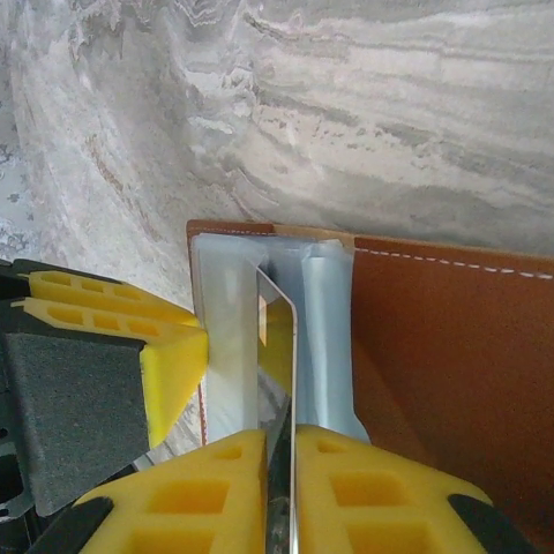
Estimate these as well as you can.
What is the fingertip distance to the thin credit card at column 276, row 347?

0.027m.

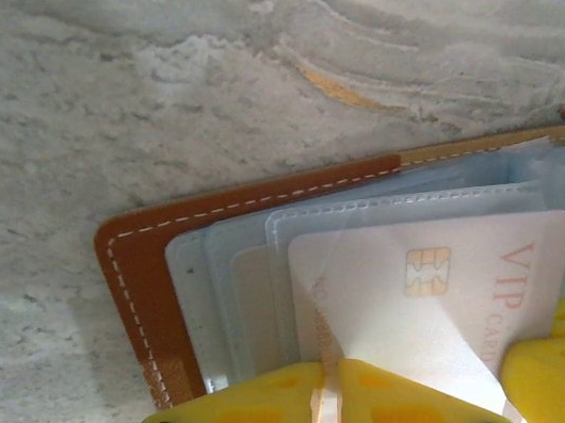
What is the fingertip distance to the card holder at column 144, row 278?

0.045m.

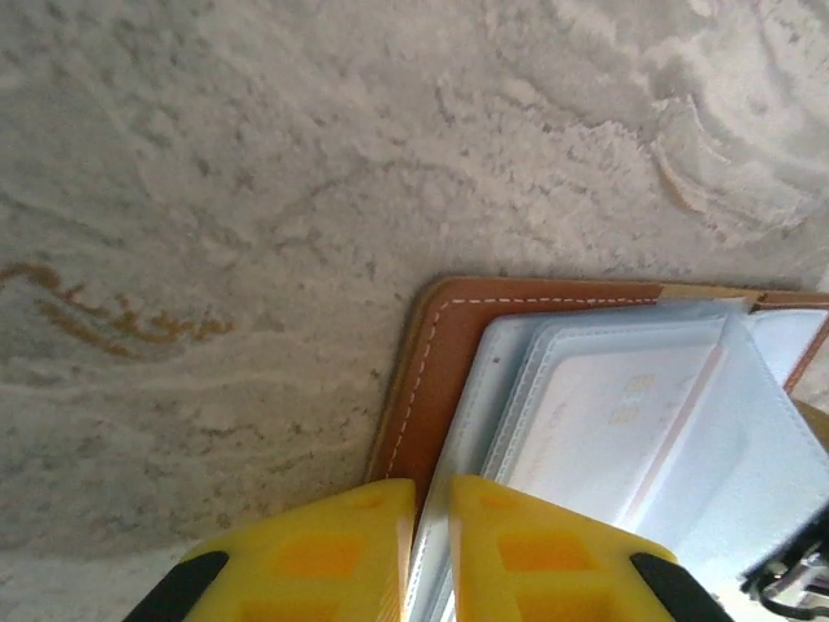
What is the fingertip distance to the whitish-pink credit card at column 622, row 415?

0.048m.

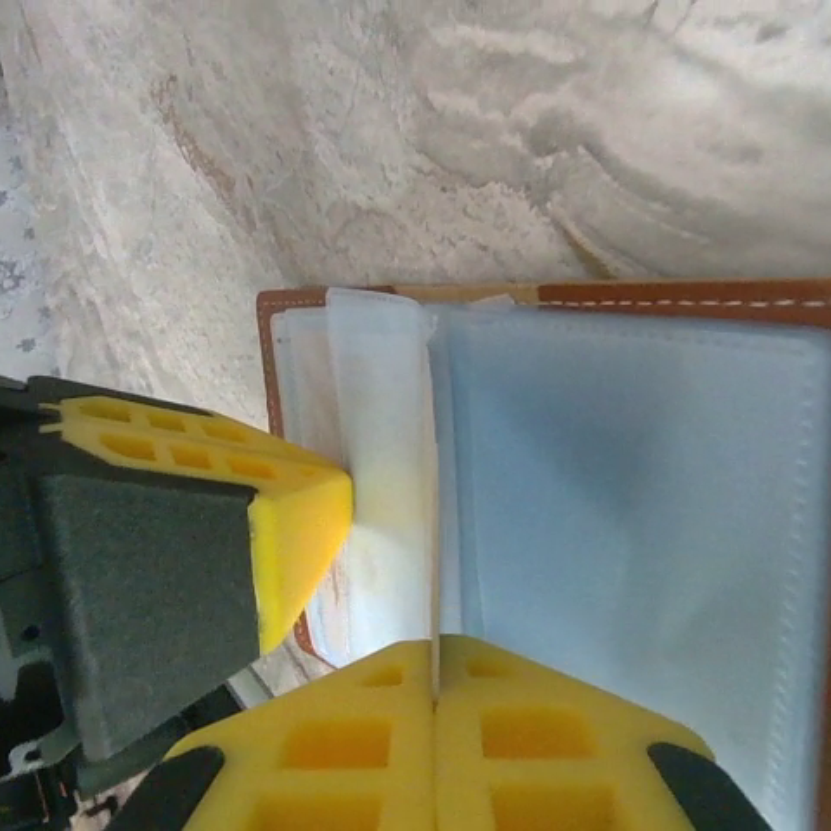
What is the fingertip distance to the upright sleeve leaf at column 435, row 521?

0.037m.

